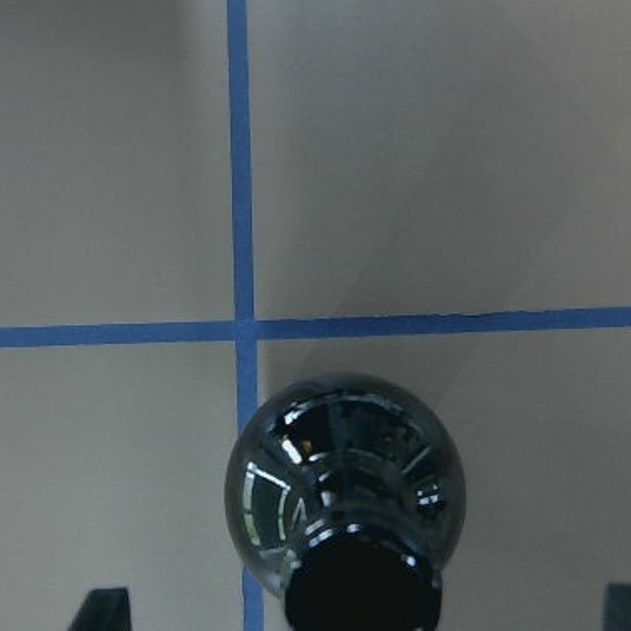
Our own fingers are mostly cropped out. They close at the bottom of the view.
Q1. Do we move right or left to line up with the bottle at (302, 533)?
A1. left

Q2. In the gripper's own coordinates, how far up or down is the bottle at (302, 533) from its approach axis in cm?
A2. 2.2 up

